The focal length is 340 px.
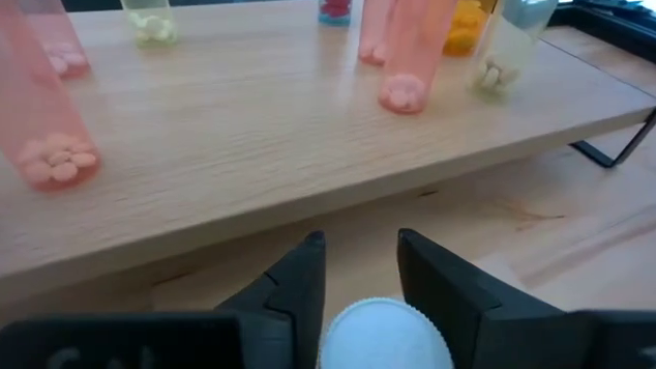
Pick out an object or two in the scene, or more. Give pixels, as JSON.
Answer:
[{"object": "white cap", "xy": [384, 331]}]

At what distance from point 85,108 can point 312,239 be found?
11.9 cm

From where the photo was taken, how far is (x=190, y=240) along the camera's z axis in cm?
10.7

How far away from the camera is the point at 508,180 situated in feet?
0.640

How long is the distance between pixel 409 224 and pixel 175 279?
110 millimetres

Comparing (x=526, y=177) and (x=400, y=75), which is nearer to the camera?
(x=400, y=75)

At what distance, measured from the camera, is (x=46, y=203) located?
10.5cm

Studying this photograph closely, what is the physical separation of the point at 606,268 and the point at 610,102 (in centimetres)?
8.9

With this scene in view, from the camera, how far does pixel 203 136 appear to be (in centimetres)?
13.5

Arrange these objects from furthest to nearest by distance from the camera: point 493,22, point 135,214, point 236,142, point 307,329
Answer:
point 493,22 → point 236,142 → point 135,214 → point 307,329

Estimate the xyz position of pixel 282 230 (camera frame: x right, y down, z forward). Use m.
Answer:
(-0.021, 0.022, 0.160)

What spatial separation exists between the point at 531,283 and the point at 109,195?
0.566 ft

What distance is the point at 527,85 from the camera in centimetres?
18.1

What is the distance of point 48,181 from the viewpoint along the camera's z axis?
10.8 cm

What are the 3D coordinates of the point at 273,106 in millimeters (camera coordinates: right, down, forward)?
(-25, -35, 153)

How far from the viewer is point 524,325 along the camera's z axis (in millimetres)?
46

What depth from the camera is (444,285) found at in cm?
7.0

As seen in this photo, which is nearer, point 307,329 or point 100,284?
point 307,329
